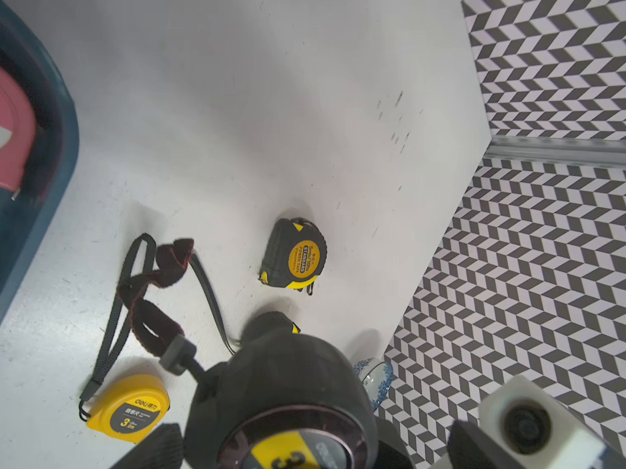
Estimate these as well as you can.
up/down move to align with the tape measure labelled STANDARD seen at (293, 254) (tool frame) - down 5cm
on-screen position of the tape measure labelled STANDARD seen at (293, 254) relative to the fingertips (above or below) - above
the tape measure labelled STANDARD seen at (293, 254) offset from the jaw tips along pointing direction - 24cm
